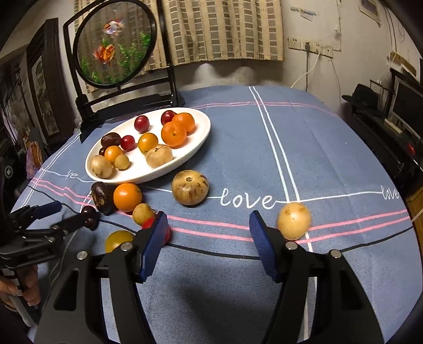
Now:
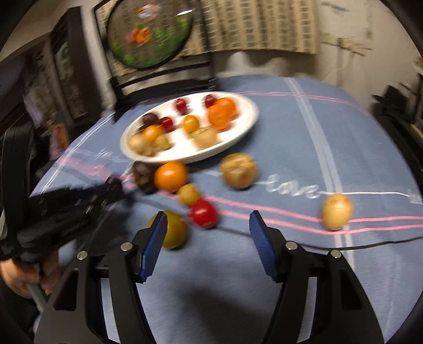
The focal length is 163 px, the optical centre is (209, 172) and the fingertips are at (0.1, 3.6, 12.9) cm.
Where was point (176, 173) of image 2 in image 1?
[130, 193]
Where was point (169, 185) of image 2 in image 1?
[124, 205]
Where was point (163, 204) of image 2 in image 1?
[119, 224]
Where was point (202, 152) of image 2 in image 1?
[156, 170]
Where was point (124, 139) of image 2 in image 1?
[88, 160]
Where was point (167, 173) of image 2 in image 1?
[122, 193]
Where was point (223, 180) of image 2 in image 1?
[174, 197]
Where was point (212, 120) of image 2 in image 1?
[166, 137]
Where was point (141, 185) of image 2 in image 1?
[99, 206]
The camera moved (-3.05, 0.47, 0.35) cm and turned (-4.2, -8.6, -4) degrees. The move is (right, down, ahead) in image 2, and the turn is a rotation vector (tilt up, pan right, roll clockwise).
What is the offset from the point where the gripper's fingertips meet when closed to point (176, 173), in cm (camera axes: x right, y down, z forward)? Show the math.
In image 1: (130, 193)
Lens distortion: too large to triangulate
Estimated depth ≈ 19.0 cm
Right of the camera = (x − centre x) × depth / focal length = (176 − 209) × 19.0 / 163 = -3.8 cm
Down from the camera = (y − centre y) × depth / focal length = (173 − 172) × 19.0 / 163 = 0.1 cm
Offset = (right, down, depth) − fingertips = (-3.8, 0.1, 19.0) − (0.1, 3.6, 12.9) = (-3.9, -3.5, 6.1) cm
Between the fingers? no
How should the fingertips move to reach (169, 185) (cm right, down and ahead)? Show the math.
In image 1: (124, 205)
Lens distortion: too large to triangulate
Estimated depth ≈ 19.0 cm
Right of the camera = (x − centre x) × depth / focal length = (169 − 209) × 19.0 / 163 = -4.7 cm
Down from the camera = (y − centre y) × depth / focal length = (185 − 172) × 19.0 / 163 = 1.5 cm
Offset = (right, down, depth) − fingertips = (-4.7, 1.5, 19.0) − (0.1, 3.6, 12.9) = (-4.8, -2.1, 6.1) cm
Between the fingers? no
